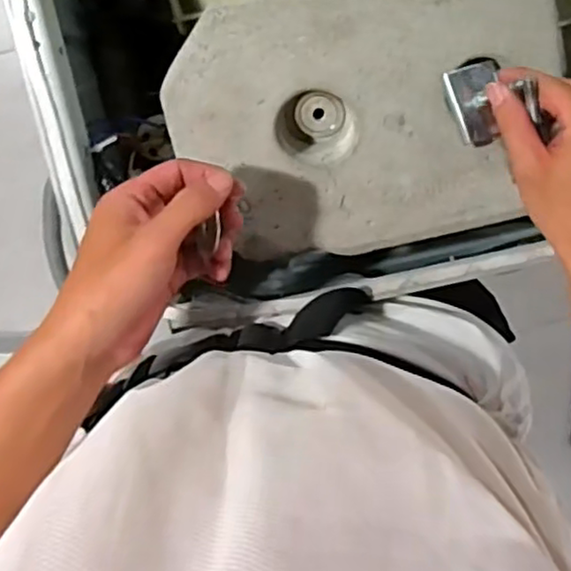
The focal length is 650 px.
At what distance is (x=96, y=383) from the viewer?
1.224 feet

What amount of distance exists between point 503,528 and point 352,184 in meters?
0.236

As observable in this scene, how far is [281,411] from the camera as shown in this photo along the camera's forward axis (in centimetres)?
33.0

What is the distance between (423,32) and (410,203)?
0.393 ft

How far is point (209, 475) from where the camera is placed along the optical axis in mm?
300

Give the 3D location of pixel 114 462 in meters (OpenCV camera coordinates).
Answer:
(-0.065, 0.064, 0.294)

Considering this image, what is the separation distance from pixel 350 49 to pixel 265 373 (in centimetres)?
20.5

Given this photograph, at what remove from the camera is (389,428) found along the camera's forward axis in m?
0.320

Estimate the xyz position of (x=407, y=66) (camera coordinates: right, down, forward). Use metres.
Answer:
(0.082, -0.147, 0.408)

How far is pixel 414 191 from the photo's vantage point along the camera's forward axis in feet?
1.462

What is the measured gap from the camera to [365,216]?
0.457m

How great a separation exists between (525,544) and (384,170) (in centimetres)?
24.2

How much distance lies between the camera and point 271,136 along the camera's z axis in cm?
43.3

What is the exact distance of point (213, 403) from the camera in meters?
0.338

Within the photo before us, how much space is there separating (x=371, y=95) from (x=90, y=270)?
0.203 metres

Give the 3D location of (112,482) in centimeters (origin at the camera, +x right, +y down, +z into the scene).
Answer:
(-6.3, 6.9, 28.5)

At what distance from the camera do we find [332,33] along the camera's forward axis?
15.52 inches
